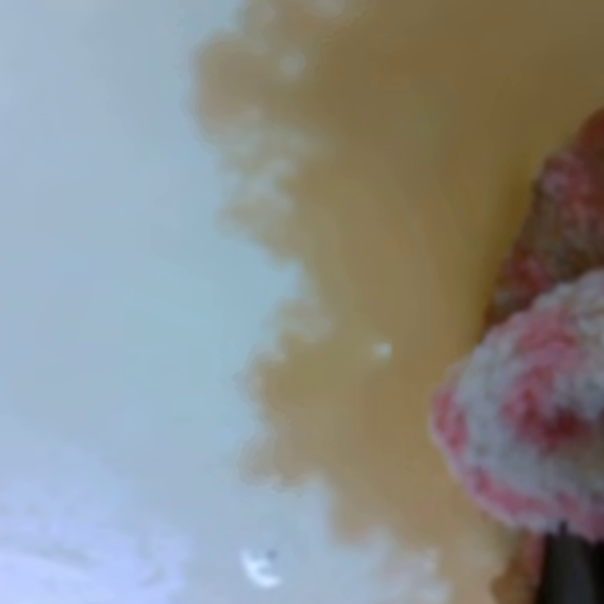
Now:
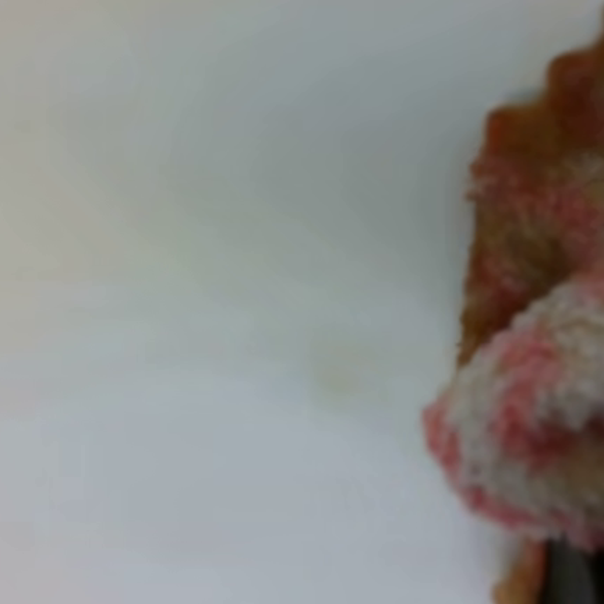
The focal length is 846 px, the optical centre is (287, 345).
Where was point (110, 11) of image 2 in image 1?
out of view
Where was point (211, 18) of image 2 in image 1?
out of view
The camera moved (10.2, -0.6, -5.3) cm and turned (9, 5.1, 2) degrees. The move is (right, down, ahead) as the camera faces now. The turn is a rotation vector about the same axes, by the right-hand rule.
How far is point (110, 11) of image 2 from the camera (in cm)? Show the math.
Same point in image 1: out of view, so can't triangulate
Estimated depth ~ 16.7 cm
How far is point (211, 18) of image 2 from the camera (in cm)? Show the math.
Same point in image 1: out of view, so can't triangulate
Estimated depth ~ 16.3 cm
